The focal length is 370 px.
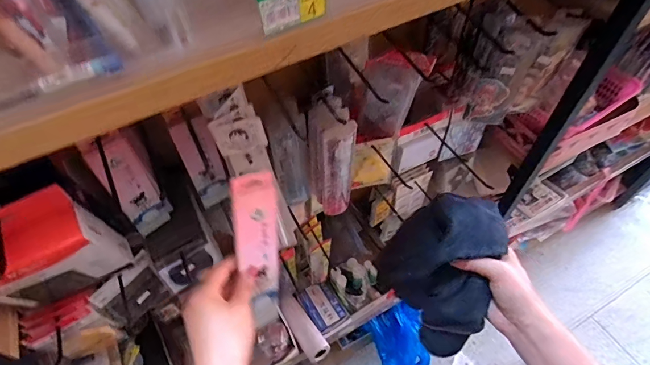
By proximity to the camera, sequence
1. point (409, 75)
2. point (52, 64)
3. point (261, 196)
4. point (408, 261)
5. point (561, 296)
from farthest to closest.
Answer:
1. point (561, 296)
2. point (409, 75)
3. point (408, 261)
4. point (261, 196)
5. point (52, 64)

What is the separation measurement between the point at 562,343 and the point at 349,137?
1.031ft

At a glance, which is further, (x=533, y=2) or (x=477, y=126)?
(x=477, y=126)

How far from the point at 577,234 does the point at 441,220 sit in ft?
4.748

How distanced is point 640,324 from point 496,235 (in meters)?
1.412

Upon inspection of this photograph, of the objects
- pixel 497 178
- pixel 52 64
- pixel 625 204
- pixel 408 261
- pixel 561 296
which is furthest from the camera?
pixel 625 204

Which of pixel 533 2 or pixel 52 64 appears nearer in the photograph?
pixel 52 64

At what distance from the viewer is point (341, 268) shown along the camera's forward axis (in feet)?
3.180

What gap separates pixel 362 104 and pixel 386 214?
0.306m

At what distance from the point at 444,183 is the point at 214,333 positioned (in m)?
0.714

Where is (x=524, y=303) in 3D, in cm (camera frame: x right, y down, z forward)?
(20.5, 12.5, 38.7)

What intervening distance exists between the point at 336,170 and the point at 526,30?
14.32 inches

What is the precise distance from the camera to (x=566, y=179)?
1.167m

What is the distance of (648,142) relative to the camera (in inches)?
51.15

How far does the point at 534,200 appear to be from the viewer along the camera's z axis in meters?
1.136

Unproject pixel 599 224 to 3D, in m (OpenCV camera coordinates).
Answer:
(1.180, 0.182, 1.621)

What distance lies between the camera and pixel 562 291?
1424 mm

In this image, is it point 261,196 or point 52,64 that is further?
point 261,196

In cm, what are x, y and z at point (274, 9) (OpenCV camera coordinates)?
(-3.4, -11.6, 25.1)

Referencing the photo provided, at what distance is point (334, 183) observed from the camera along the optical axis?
1.790ft

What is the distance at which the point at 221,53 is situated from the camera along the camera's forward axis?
27.1cm

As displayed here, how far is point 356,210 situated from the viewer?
1.026 metres

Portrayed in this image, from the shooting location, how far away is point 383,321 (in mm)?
1106
